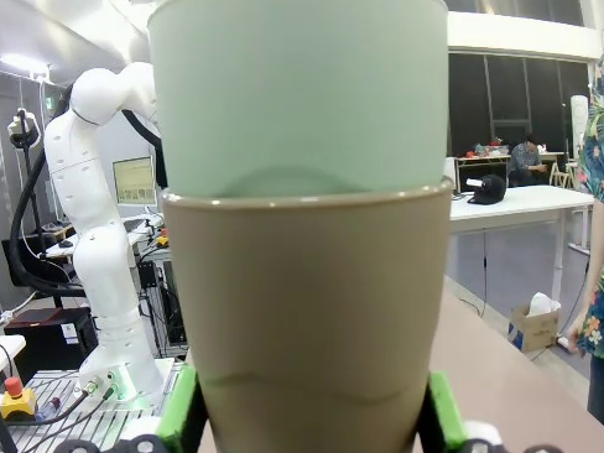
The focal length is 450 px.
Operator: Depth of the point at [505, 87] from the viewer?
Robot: 6.15 m, roughly.
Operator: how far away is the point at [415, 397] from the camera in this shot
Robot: 0.11 m from the camera.
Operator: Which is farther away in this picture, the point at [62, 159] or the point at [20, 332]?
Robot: The point at [20, 332].
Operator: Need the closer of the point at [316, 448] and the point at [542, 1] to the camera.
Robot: It looks like the point at [316, 448] is nearer.
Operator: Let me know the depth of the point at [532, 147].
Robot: The point at [532, 147] sits about 5.61 m away.
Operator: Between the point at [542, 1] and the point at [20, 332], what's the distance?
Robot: Just about 6.92 m.
